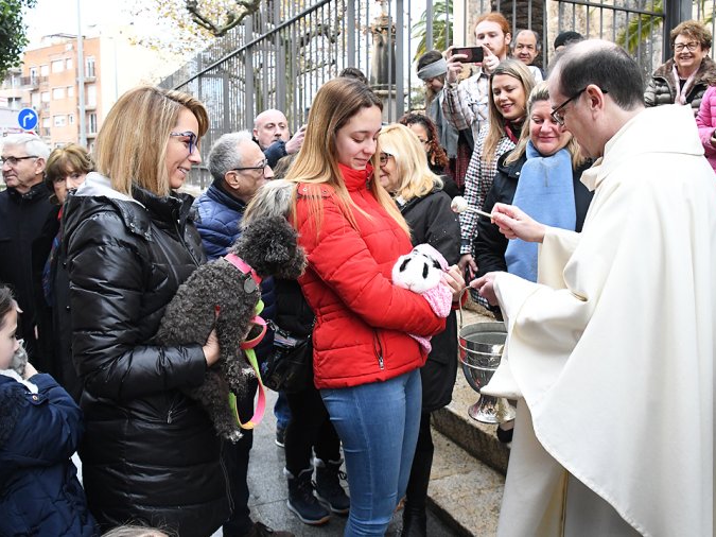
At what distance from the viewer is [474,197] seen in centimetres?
421

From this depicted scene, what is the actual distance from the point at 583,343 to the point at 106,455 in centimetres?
155

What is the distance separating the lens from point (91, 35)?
72930mm

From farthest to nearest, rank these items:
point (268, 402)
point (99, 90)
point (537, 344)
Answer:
1. point (99, 90)
2. point (268, 402)
3. point (537, 344)

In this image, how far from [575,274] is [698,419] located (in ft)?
1.72

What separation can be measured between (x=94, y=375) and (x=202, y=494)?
557 millimetres

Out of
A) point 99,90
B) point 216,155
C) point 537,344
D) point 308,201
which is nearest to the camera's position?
point 537,344

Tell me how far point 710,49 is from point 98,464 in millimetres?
5619

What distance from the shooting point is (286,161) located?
13.5 ft

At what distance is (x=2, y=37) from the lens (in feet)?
57.0

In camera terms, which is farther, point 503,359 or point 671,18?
point 671,18

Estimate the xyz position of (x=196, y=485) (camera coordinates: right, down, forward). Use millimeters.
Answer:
(-542, 730, 2264)

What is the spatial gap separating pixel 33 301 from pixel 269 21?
4503 mm

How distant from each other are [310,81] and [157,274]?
16.5 feet

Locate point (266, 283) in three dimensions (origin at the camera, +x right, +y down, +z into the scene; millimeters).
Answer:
(-465, 79, 3430)

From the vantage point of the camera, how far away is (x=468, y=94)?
16.0 ft

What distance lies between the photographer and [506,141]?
390 centimetres

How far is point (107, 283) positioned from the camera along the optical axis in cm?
205

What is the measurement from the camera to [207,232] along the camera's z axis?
351cm

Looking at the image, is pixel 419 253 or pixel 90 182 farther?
pixel 419 253

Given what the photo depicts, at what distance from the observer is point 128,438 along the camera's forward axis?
217 cm

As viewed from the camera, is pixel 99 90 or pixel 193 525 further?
pixel 99 90

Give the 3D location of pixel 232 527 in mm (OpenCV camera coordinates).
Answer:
(-630, 1307, 3387)
